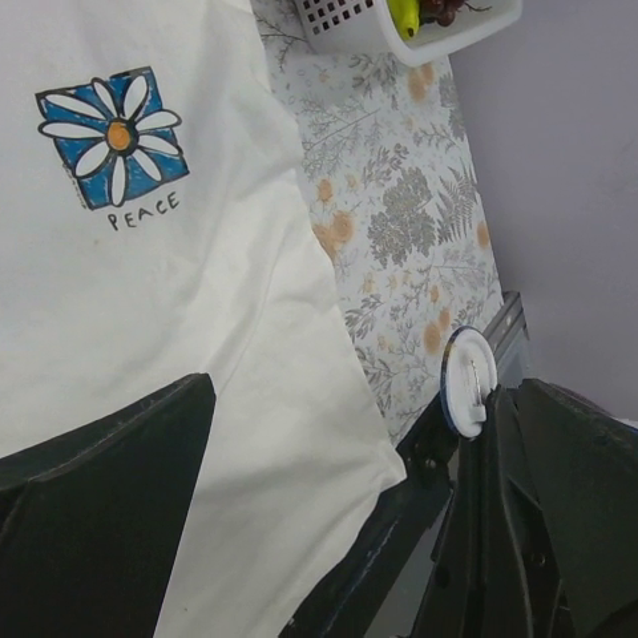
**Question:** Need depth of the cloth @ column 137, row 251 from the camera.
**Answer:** 32.9 cm

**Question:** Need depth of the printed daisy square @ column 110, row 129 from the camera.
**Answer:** 31.6 cm

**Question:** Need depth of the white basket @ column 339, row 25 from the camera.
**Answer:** 42.5 cm

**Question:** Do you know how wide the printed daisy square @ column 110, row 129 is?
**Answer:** 7.9 cm

